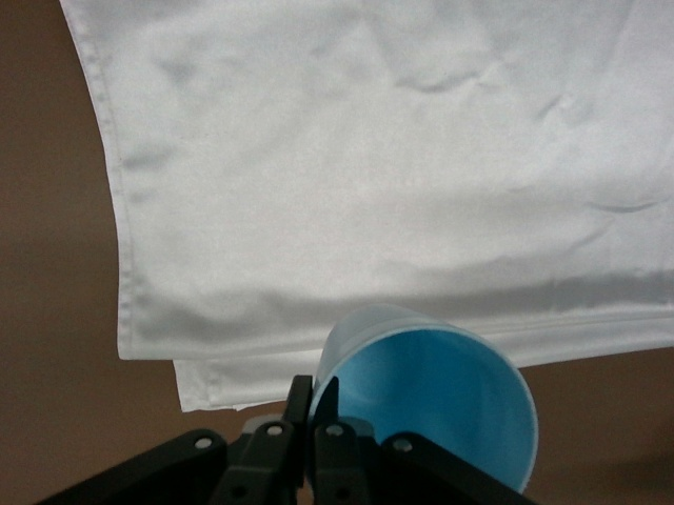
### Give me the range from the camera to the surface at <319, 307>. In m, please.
0.325m

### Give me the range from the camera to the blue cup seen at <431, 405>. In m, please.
0.195m

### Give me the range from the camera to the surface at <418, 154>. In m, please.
0.317m

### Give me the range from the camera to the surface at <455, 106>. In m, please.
0.313m

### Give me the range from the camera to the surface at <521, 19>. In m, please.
0.305m

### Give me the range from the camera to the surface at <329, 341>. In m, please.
0.205m

